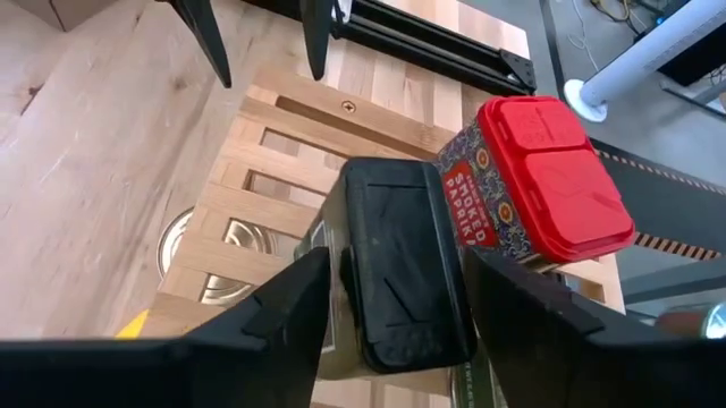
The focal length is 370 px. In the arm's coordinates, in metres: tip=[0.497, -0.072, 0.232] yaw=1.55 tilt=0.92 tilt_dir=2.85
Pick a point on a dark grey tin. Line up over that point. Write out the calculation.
Dark grey tin: pixel (396, 261)
Spot straight below the gripper: (396, 266)
Error right in the image ≈ -0.005 m
Error up in the image ≈ -0.003 m
Image right, in the arm's axes = (cos(yaw), sin(yaw)) = (cos(1.55), sin(1.55)) = (0.021, 1.000)
Image up, in the arm's axes = (-sin(yaw), cos(yaw)) = (-1.000, 0.021)
Move = error right × image right + error up × image up = -0.005 × (0.021, 1.000) + (-0.003) × (-1.000, 0.021) = (0.003, -0.005) m
Goal = tip + move = (0.497, -0.072) + (0.003, -0.005) = (0.500, -0.077) m
Distance to move = √(0.003² + (-0.005)²) = 0.006 m
Lined up before the move (within 0.02 m)? 0.006 < 0.02, so yes
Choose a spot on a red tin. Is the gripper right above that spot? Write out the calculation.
Red tin: pixel (533, 186)
Spot straight below the gripper: (396, 266)
Error right in the image ≈ 0.044 m
Error up in the image ≈ 0.028 m
Image right, in the arm's axes = (cos(yaw), sin(yaw)) = (cos(1.55), sin(1.55)) = (0.021, 1.000)
Image up, in the arm's axes = (-sin(yaw), cos(yaw)) = (-1.000, 0.021)
Move = error right × image right + error up × image up = 0.044 × (0.021, 1.000) + 0.028 × (-1.000, 0.021) = (-0.027, 0.045) m
Goal = tip + move = (0.497, -0.072) + (-0.027, 0.045) = (0.470, -0.027) m
Distance to move = √((-0.027)² + 0.045²) = 0.052 m
Lined up (within 0.02 m)? 0.052 ≥ 0.02, so no
